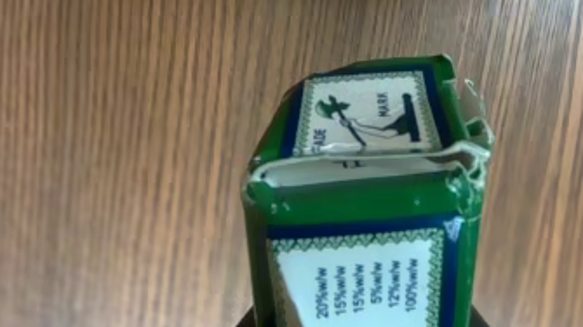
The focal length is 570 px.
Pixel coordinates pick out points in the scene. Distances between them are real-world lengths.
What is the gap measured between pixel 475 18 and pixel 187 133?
0.105m

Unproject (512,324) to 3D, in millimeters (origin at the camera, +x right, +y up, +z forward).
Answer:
(83, -60, 210)

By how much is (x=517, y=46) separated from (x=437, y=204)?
15.8cm

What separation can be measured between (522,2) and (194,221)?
0.136 metres

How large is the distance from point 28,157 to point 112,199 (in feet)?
0.087

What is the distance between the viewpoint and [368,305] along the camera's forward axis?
0.202 feet

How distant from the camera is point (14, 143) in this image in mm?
177

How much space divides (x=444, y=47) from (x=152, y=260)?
0.119 m

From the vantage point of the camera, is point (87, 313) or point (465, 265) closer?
point (465, 265)

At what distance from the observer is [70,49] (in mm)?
174

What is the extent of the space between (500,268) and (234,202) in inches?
3.95

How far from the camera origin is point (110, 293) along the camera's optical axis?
189 mm

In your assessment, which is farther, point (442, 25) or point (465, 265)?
point (442, 25)

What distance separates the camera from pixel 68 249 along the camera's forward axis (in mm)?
185

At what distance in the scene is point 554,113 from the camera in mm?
198

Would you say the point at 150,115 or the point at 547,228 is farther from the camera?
the point at 547,228

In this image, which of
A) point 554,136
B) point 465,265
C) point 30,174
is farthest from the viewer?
point 554,136

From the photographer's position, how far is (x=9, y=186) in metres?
0.179

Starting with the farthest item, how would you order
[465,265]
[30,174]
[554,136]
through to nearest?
1. [554,136]
2. [30,174]
3. [465,265]

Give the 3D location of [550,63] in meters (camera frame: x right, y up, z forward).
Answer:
(0.095, 0.036, 0.195)

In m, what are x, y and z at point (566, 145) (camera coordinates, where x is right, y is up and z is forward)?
(0.103, 0.007, 0.201)

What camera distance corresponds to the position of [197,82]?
180 millimetres

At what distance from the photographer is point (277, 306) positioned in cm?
6.3
